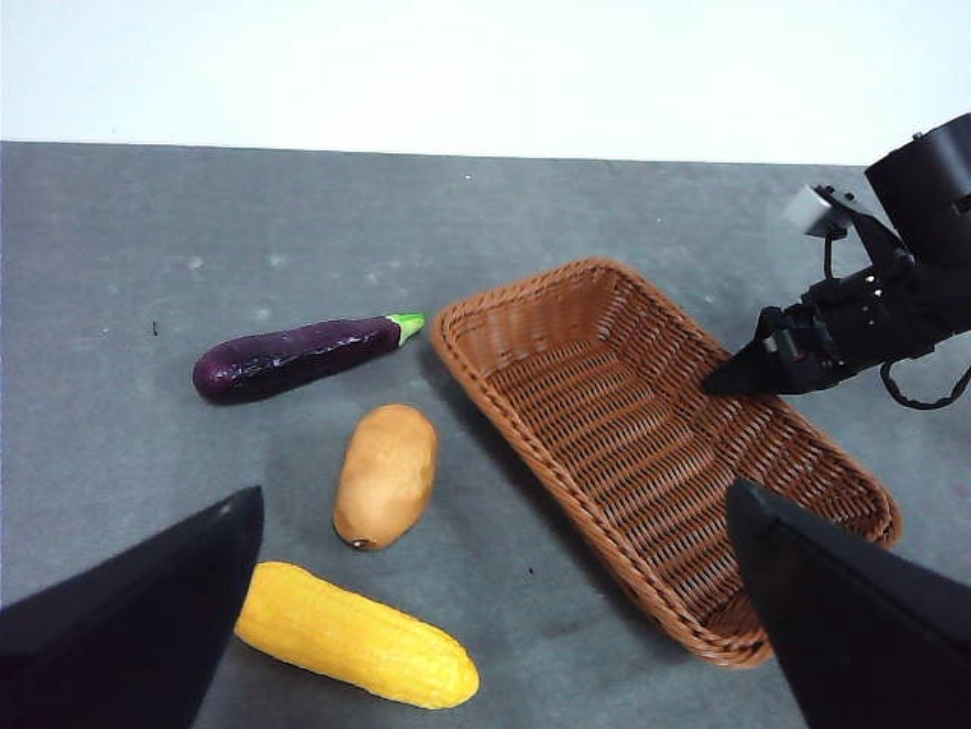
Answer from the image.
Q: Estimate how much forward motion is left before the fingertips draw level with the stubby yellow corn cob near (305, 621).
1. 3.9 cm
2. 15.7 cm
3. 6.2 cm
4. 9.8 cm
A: 2
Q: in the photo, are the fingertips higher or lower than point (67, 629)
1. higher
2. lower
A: 1
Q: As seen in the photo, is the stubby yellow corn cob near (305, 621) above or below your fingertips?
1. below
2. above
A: 1
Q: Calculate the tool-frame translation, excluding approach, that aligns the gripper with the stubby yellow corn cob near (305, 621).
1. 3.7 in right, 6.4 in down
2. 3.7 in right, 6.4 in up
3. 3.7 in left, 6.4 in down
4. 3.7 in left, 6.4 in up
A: 3
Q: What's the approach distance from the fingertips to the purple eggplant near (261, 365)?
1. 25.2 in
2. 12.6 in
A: 2
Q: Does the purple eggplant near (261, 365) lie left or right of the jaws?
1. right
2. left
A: 2
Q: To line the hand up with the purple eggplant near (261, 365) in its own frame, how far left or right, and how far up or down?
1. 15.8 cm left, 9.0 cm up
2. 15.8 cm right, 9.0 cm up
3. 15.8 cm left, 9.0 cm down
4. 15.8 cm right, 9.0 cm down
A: 3
